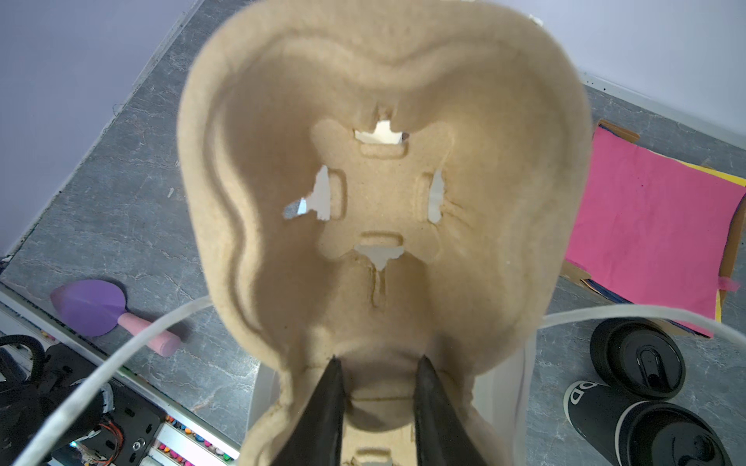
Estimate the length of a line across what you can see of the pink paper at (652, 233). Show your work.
Physical size ≈ 20.0 cm
Endpoints: (635, 302), (671, 159)
Apparent size = √((671 − 635)² + (302 − 159)²) = 147 px
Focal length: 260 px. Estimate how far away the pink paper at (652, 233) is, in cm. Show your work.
Depth = focal length × physical size ÷ apparent size = 260 × 20.0 ÷ 147 = 35.4 cm
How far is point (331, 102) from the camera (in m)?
0.075
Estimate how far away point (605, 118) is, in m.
0.435
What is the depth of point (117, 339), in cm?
38.2
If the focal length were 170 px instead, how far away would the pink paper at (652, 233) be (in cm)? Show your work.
Depth = focal length × physical size ÷ apparent size = 170 × 20.0 ÷ 147 = 23.1 cm
